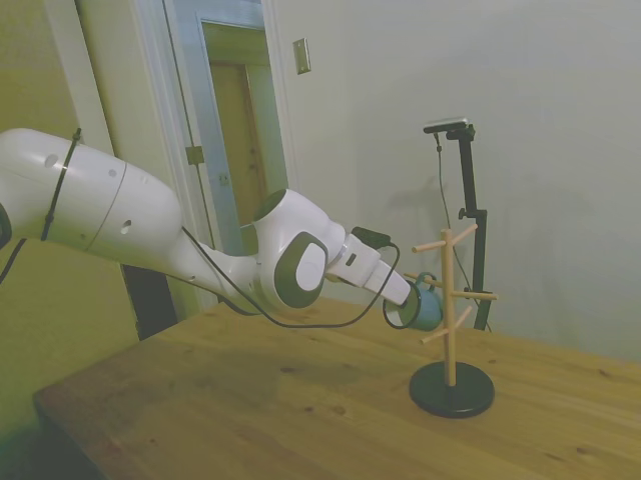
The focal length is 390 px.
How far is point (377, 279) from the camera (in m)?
0.605
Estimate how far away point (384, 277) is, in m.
0.606
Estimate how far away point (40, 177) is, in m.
0.375
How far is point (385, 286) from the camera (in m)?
0.607
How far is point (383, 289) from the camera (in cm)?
60.6
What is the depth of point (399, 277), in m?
0.614
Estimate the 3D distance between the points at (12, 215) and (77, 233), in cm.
5.5
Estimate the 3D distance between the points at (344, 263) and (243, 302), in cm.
16.8
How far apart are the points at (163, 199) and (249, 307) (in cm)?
23.8
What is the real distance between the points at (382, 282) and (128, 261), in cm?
35.2
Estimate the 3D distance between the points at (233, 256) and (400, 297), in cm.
27.2
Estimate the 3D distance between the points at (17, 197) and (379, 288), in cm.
45.6
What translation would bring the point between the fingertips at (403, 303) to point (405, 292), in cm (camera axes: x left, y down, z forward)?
2.6, -4.0, -14.0
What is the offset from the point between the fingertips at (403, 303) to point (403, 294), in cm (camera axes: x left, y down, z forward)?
3.0, -3.7, -14.1
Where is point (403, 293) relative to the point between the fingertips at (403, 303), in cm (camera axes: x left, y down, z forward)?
3.0, -3.9, -14.2
